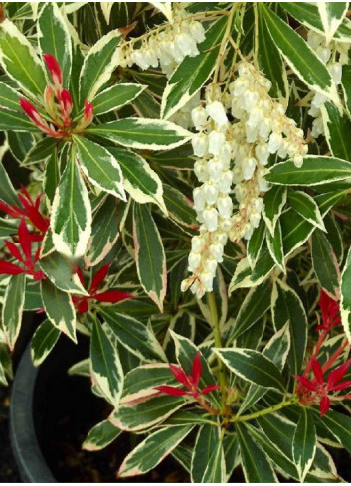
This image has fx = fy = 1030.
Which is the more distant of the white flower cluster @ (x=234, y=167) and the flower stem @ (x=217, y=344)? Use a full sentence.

Out of the white flower cluster @ (x=234, y=167) and the flower stem @ (x=217, y=344), the one further from the camera is the flower stem.

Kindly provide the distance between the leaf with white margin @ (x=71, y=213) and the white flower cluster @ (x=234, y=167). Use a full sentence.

The actual distance between the leaf with white margin @ (x=71, y=213) and the white flower cluster @ (x=234, y=167) is close to 6.7 cm.

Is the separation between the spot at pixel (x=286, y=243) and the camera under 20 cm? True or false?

False

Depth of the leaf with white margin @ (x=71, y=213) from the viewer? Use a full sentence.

The distance between the lens and the leaf with white margin @ (x=71, y=213) is 40.8 cm.

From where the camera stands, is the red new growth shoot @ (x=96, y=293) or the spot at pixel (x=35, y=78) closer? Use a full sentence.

Out of the red new growth shoot @ (x=96, y=293) and the spot at pixel (x=35, y=78), closest to the camera is the spot at pixel (x=35, y=78).

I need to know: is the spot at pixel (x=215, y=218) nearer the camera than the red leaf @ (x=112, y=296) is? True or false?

True

